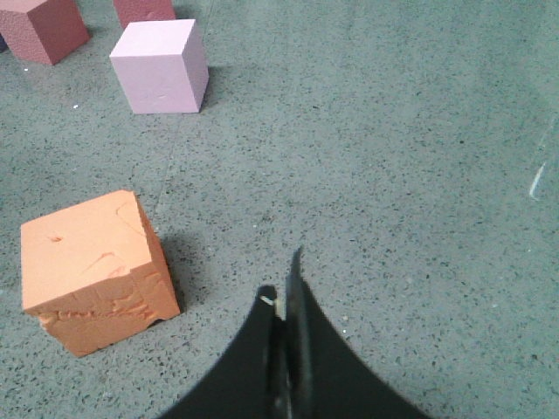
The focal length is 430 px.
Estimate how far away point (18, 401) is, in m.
0.237
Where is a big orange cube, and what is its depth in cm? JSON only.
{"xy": [96, 279], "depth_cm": 21.5}
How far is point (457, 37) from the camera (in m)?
0.452
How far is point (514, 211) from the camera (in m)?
0.295
